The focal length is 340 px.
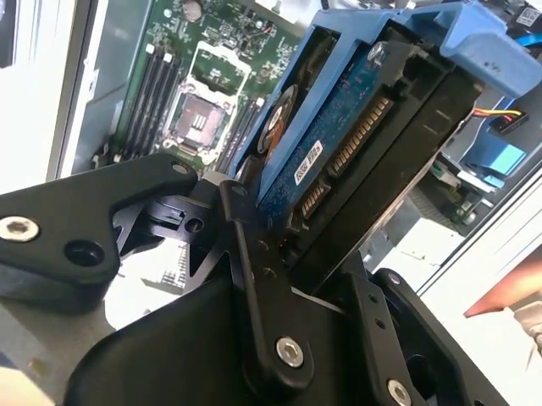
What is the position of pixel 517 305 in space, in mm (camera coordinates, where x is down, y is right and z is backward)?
(294, 698, -933)

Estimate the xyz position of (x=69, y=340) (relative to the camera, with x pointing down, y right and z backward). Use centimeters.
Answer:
(2.5, -3.6, -5.9)

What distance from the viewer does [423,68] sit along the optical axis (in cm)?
8.1

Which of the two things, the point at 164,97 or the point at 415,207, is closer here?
the point at 415,207

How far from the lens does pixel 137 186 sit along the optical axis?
9.1 centimetres

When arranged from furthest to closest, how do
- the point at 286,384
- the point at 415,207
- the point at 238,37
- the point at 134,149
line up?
the point at 134,149 > the point at 238,37 > the point at 415,207 > the point at 286,384

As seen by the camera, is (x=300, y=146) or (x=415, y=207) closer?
(x=300, y=146)

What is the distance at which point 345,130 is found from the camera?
0.308 feet

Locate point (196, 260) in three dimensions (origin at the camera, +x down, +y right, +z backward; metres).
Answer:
(0.020, -0.024, -0.110)

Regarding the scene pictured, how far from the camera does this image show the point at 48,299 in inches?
2.41

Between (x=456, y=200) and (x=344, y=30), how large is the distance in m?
0.328

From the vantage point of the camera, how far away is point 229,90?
16.39 inches

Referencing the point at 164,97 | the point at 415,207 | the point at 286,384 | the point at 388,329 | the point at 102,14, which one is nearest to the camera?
the point at 286,384

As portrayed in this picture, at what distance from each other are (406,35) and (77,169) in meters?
0.372

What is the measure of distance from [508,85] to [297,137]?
0.062 metres

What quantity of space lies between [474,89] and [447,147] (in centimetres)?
29.5

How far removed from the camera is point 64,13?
252 millimetres

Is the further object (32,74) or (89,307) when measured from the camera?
(32,74)

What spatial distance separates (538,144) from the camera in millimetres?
325

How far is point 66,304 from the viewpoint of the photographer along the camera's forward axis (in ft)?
0.204

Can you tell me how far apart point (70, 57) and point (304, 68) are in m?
0.210

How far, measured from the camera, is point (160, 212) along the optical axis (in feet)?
0.337

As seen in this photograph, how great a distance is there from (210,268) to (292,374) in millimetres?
46
